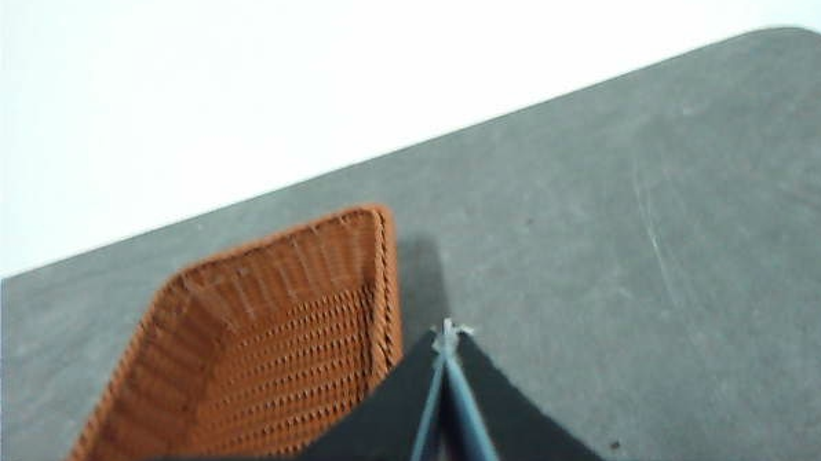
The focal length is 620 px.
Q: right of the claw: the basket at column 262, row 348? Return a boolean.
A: false
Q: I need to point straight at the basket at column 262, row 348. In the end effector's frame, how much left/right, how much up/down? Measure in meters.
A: 0.142 left, 0.187 down
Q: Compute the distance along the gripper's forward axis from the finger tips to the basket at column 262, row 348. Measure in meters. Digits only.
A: 0.289
